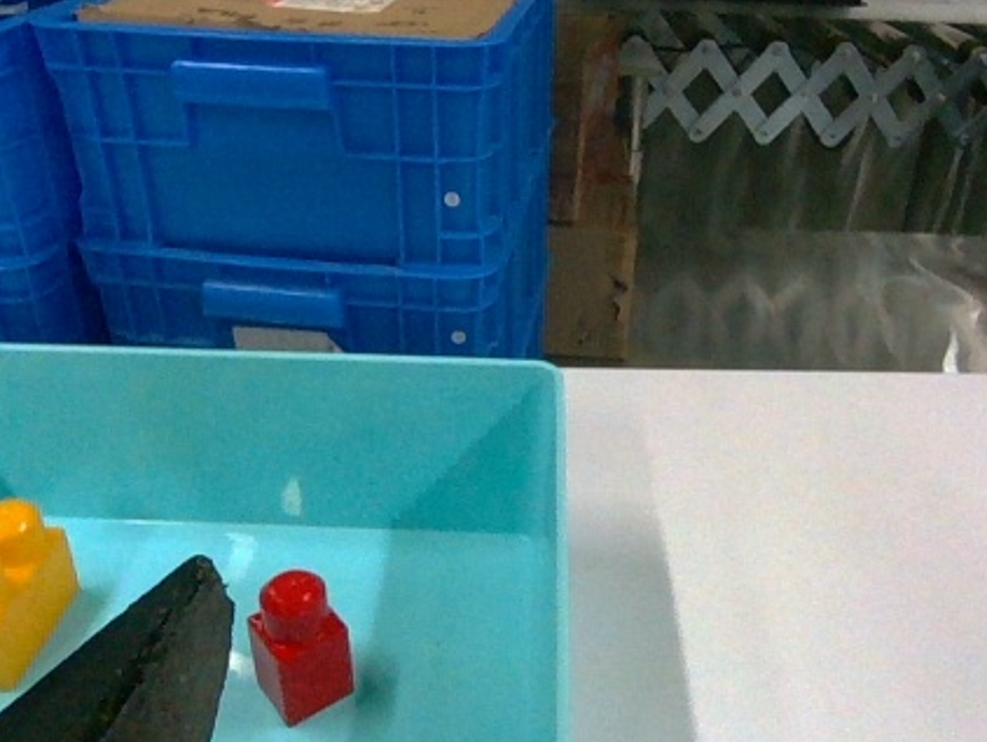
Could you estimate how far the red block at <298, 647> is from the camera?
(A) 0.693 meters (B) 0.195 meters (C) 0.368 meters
C
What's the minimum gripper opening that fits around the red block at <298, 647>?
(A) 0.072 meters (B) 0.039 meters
B
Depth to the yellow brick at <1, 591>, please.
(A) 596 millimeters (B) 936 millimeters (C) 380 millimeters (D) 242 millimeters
C
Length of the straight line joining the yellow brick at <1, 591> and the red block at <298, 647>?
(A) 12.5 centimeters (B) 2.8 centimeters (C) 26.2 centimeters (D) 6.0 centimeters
A
